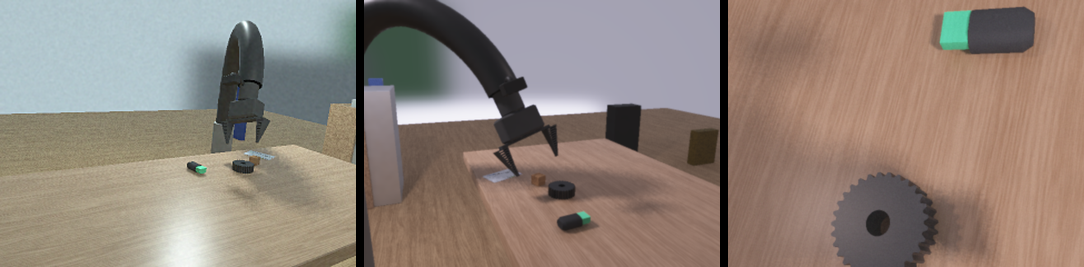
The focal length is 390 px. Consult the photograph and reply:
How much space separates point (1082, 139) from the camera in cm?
21.1

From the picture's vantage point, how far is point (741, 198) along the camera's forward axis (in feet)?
0.92

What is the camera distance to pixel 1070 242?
195 mm

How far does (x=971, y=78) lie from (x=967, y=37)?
0.083ft

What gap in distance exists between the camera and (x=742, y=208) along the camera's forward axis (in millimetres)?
276

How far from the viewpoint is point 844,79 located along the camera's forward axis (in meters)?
0.28

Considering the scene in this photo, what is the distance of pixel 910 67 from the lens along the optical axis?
268 mm

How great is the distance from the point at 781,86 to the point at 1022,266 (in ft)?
0.69

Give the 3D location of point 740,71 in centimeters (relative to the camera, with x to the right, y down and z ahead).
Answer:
(-12.8, -4.8, 32.2)

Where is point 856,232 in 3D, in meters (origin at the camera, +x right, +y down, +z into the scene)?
(-0.028, 0.055, 0.218)

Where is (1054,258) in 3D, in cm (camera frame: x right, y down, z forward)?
(7.7, 6.5, 19.5)

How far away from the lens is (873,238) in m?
0.21

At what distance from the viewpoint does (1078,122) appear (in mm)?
215

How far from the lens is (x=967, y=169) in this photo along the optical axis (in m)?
0.23
